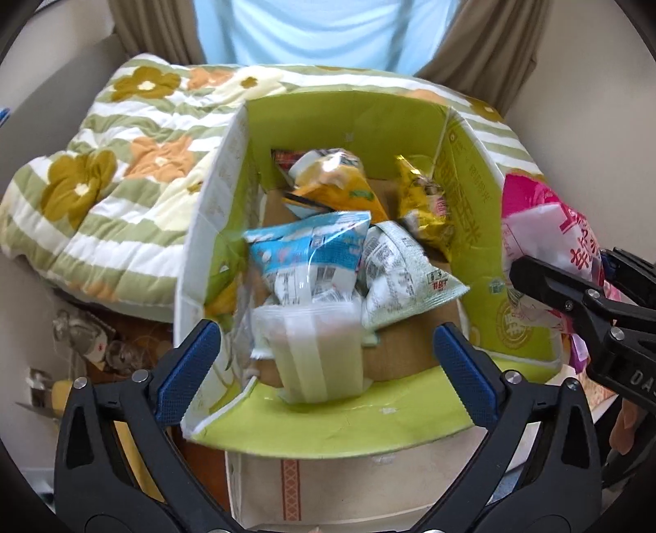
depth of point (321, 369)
Close to 0.171 m.

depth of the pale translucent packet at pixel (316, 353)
Close to 0.168 m.

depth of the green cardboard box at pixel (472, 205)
Close to 0.236 m.

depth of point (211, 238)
Close to 0.162 m.

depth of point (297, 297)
Close to 0.181 m.

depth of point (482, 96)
Close to 1.031 m.

